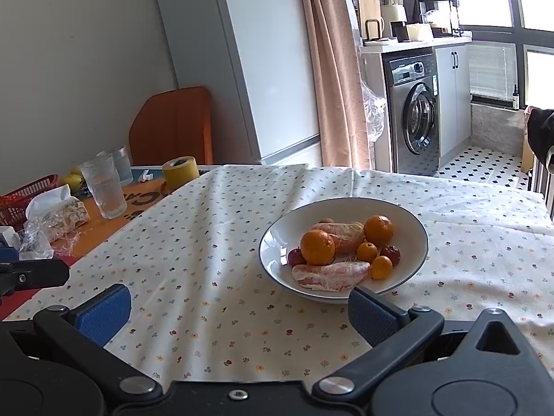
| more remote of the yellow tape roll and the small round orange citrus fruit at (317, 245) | yellow tape roll |
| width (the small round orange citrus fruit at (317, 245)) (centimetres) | 4.1 |
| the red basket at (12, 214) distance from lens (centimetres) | 72.0 |
